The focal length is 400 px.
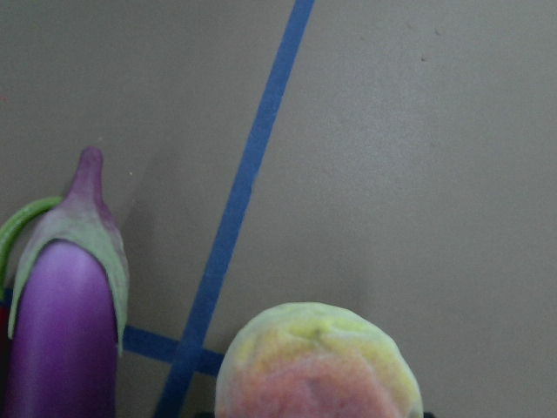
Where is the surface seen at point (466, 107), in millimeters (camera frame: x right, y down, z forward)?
(105, -56, 226)

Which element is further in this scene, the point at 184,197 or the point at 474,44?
the point at 474,44

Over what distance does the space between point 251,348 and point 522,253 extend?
0.537ft

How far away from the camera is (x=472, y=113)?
0.226 m

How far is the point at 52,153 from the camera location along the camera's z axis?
0.181 metres

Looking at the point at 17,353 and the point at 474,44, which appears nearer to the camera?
the point at 17,353

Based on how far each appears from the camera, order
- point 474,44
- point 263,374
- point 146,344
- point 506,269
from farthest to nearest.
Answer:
point 474,44 → point 506,269 → point 146,344 → point 263,374

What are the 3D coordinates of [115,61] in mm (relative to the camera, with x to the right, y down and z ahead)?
(-79, -71, 195)

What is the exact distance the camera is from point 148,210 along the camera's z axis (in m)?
0.184

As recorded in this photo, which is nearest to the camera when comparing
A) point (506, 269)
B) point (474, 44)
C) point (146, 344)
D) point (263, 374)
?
point (263, 374)

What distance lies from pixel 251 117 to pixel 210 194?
0.147 feet

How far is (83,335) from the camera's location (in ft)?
0.452

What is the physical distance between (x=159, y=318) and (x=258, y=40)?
0.482 ft

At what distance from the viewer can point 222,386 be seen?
12.9cm

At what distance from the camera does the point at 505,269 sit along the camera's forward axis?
0.210m

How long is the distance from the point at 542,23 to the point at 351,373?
0.253 m

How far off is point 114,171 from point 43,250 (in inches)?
2.12

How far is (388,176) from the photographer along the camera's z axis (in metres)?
0.209

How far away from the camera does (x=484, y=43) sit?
0.778 feet

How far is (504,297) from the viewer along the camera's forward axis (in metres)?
0.207

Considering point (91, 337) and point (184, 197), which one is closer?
point (91, 337)

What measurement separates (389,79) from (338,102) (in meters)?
0.034

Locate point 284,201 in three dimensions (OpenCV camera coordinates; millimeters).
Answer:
(3, -3, 196)
